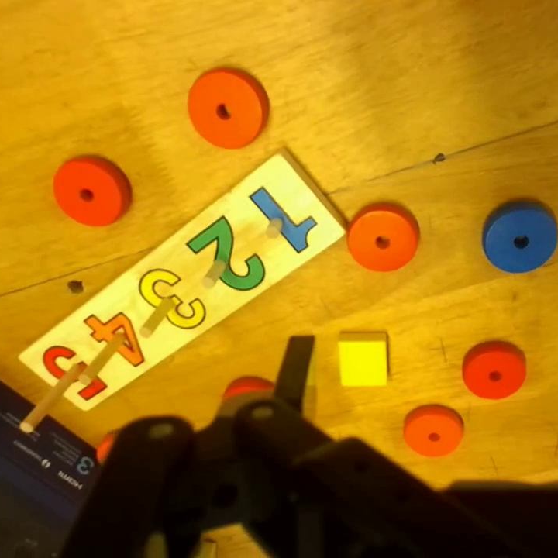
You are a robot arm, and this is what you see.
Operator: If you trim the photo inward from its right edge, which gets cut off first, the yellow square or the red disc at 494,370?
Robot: the red disc
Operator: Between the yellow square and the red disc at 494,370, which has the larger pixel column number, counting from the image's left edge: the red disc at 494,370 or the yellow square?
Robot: the red disc
